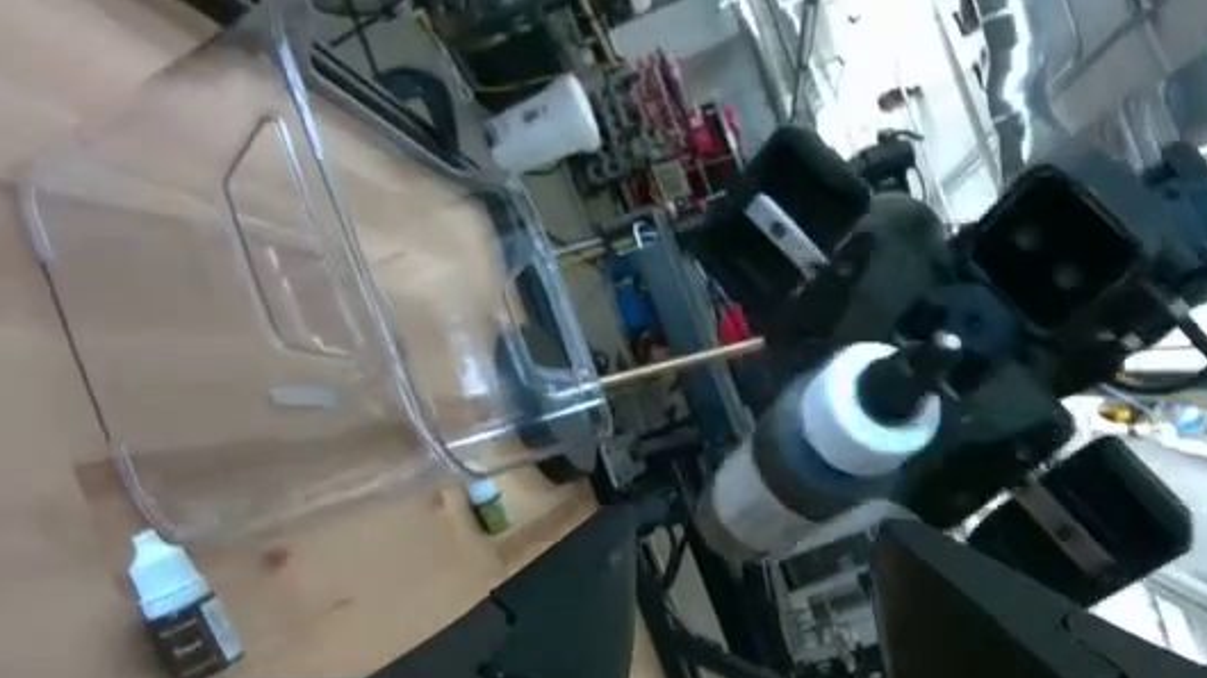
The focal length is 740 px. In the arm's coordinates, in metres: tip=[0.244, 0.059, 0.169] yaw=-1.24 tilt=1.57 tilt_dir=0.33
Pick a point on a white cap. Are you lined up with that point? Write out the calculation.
White cap: at (169, 583)
Going straight down, the gripper lands: left of the picture
Offset right in the picture ≈ -0.003 m
Offset up in the picture ≈ 0.072 m
Picture right, in the arm's axes = (cos(yaw), sin(yaw)) = (cos(-1.24), sin(-1.24)) = (0.325, -0.946)
Picture up, in the arm's axes = (-sin(yaw), cos(yaw)) = (0.946, 0.325)
Move = offset right × picture right + offset up × picture up = -0.003 × (0.325, -0.946) + 0.072 × (0.946, 0.325) = (0.067, 0.026) m
New position = tip + move = (0.244, 0.059) + (0.067, 0.026) = (0.311, 0.085) m
Distance to move = √(0.067² + 0.026²) = 0.072 m
Lined up (within 0.02 m)? 0.072 ≥ 0.02, so no
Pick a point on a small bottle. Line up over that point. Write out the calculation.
Small bottle: at (194, 640)
Going straight down, the gripper lands: left of the picture
Offset right in the picture ≈ 0.014 m
Offset up in the picture ≈ 0.067 m
Picture right, in the arm's axes = (cos(yaw), sin(yaw)) = (cos(-1.24), sin(-1.24)) = (0.325, -0.946)
Picture up, in the arm's axes = (-sin(yaw), cos(yaw)) = (0.946, 0.325)
Move = offset right × picture right + offset up × picture up = 0.014 × (0.325, -0.946) + 0.067 × (0.946, 0.325) = (0.068, 0.009) m
New position = tip + move = (0.244, 0.059) + (0.068, 0.009) = (0.312, 0.068) m
Distance to move = √(0.068² + 0.009²) = 0.069 m
Lined up already (within 0.02 m)? 0.069 ≥ 0.02, so no
